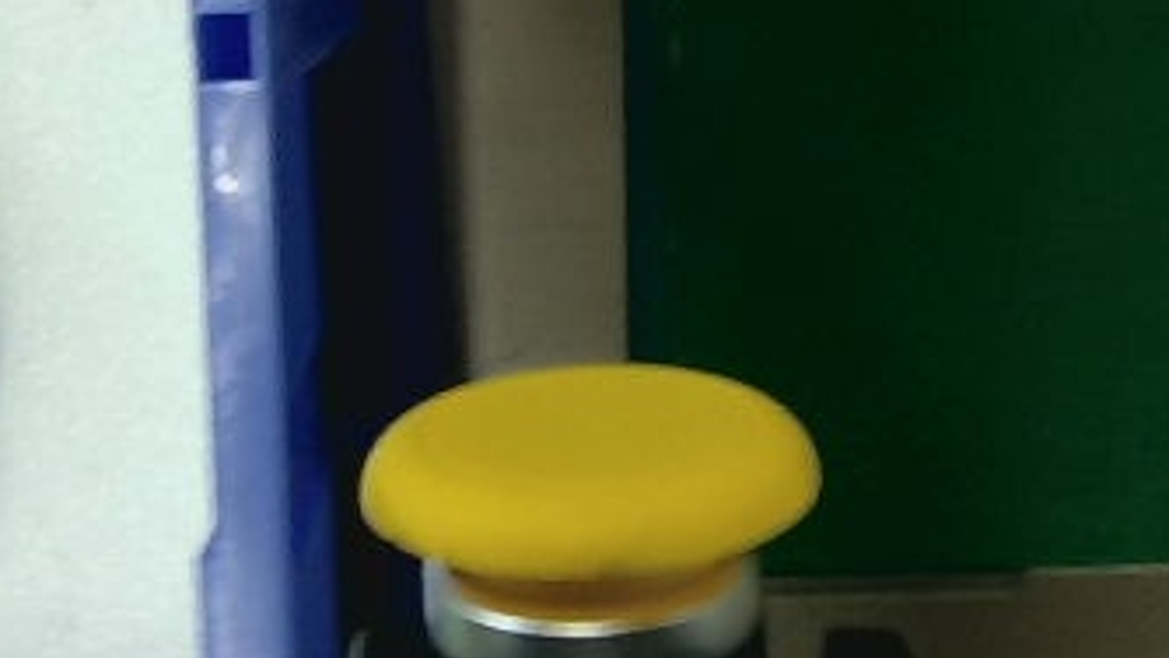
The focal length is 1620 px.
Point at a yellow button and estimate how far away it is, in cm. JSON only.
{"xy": [568, 474], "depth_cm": 14.1}
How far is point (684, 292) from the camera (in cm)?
32.5
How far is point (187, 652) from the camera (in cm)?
37.6
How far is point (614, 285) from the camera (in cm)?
39.5
